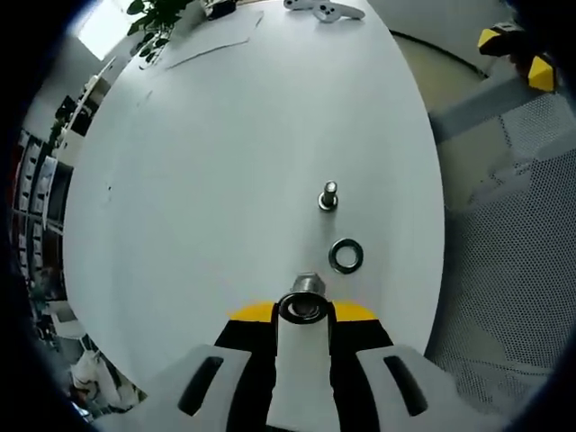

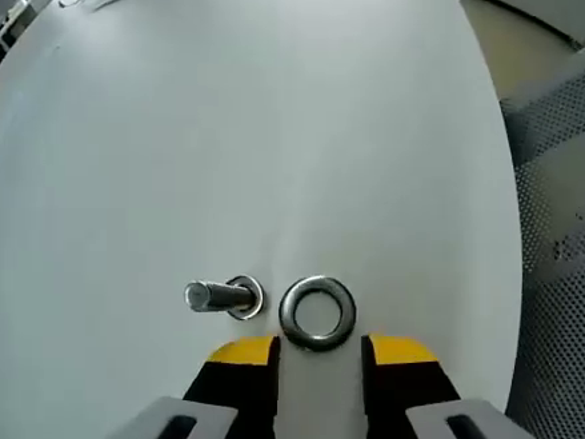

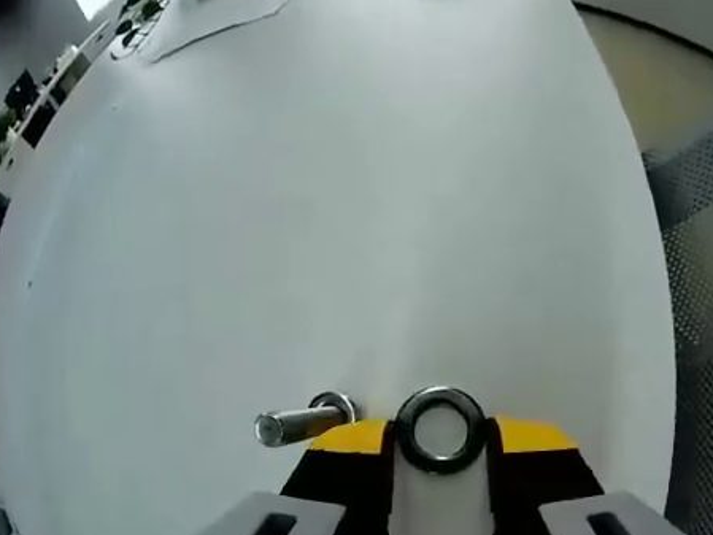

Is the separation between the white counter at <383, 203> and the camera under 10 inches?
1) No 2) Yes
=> 2
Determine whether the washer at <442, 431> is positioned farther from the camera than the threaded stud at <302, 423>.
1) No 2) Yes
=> 2
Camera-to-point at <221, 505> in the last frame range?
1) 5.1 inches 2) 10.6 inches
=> 1
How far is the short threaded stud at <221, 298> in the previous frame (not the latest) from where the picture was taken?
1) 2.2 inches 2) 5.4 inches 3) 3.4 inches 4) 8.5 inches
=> 3
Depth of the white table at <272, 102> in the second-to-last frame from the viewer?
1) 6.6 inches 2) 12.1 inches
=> 1
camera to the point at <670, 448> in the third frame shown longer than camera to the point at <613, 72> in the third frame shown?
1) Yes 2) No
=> 2
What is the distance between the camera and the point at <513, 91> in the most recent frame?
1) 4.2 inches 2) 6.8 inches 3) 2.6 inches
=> 2
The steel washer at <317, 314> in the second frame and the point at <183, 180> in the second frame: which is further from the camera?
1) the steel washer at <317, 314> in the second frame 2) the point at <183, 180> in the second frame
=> 2
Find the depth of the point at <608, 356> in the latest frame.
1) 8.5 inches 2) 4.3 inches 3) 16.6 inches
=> 2
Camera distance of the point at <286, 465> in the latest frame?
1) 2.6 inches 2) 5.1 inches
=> 2
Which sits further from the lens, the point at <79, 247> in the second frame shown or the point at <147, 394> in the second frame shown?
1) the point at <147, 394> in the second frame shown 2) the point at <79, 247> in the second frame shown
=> 2
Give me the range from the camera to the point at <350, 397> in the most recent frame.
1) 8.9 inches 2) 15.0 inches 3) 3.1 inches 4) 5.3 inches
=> 4
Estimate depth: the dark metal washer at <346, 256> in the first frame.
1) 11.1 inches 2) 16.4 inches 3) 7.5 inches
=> 3
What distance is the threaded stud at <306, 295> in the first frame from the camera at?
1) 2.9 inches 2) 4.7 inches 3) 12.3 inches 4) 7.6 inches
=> 2
